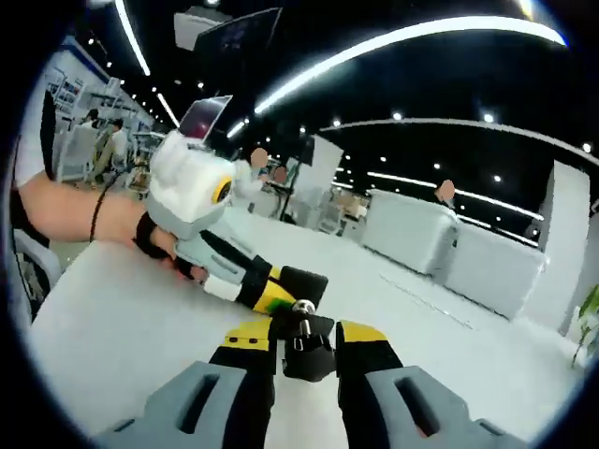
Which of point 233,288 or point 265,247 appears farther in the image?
point 265,247

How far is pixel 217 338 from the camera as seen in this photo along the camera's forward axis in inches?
4.88

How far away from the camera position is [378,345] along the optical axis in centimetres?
7.1

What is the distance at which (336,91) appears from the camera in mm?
3052

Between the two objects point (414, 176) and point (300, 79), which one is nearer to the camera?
point (300, 79)

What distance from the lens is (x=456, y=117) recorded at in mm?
2043

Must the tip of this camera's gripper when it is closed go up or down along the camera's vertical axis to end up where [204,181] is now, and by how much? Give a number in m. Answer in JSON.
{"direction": "up", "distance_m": 0.088}

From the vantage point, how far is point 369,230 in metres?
0.919

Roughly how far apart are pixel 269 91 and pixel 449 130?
11.642 feet

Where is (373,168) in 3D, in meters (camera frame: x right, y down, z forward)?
(1.808, -1.586, 5.195)

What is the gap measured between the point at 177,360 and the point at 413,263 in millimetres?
804

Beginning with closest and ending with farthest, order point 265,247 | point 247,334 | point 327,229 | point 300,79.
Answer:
1. point 247,334
2. point 265,247
3. point 300,79
4. point 327,229

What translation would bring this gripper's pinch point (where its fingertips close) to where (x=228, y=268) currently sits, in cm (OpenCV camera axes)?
(-8.2, -1.7, 3.3)

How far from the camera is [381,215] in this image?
864 millimetres

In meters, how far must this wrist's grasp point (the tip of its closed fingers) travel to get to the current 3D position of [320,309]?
0.115

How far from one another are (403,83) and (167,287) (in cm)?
328.2

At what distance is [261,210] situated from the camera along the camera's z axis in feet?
7.135

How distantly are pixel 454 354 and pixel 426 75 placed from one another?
116.62 inches

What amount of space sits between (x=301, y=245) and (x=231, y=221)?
0.201 meters

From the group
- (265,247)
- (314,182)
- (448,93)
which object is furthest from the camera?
(314,182)

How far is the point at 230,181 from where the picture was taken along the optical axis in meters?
0.163

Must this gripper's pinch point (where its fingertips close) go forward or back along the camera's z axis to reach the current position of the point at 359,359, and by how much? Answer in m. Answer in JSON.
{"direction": "back", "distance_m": 0.064}

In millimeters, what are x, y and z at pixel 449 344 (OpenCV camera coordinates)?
(207, 176, 196)

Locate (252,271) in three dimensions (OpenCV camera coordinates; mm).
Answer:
(-54, 44, 178)

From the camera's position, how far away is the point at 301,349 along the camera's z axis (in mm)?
100

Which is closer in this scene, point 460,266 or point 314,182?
point 460,266

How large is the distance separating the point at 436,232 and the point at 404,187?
478.2 centimetres
